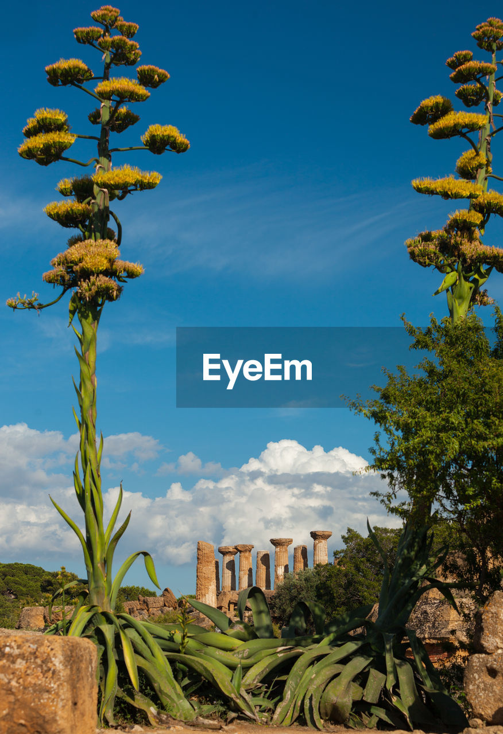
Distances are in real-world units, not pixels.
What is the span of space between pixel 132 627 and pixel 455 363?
5.51 m

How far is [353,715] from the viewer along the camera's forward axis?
863cm

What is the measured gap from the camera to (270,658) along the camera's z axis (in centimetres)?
893

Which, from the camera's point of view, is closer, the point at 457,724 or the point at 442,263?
the point at 457,724

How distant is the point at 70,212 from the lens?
10.6 m

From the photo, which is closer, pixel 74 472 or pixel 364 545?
pixel 74 472

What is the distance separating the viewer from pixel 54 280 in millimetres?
10219

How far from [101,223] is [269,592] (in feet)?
88.8

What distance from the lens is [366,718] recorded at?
28.7ft

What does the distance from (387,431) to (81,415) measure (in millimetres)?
4143

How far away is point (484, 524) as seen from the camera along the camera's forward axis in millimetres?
9109

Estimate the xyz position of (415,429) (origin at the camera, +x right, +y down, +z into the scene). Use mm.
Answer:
(2075, 796, 8727)

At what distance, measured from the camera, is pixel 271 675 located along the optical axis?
912cm

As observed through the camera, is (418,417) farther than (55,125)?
No

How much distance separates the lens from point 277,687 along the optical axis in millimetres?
9102

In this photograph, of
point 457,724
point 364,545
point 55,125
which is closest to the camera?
point 457,724

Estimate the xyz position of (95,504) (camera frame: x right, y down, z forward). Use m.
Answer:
(-2.08, 1.84, 9.19)

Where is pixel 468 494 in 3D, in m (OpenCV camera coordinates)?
(2.64, 1.55, 8.38)

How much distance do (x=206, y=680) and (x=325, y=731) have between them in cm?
172

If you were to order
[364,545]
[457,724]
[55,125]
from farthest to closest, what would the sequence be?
[364,545]
[55,125]
[457,724]

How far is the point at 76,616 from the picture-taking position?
28.2ft

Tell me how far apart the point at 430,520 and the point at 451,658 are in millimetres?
4198

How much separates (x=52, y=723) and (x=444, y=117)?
12.0m
